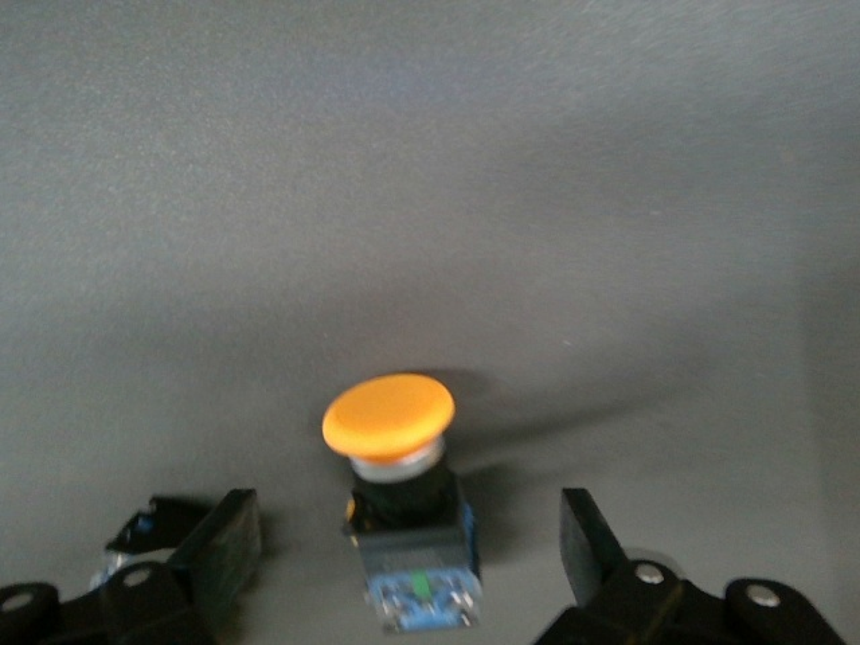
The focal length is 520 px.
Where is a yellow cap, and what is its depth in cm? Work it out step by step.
Position in the image: (386, 417)
Edge pixels: (329, 446), (445, 388)
Size in the image = sqrt((445 - 329)**2 + (446 - 388)**2) = 130 px
Physical size ~ 3.9 cm
Depth = focal length * physical size / size in the image = 520 * 3.9 / 130 = 15.6 cm
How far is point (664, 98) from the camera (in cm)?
14.5
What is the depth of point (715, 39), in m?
0.141
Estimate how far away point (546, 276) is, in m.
0.161
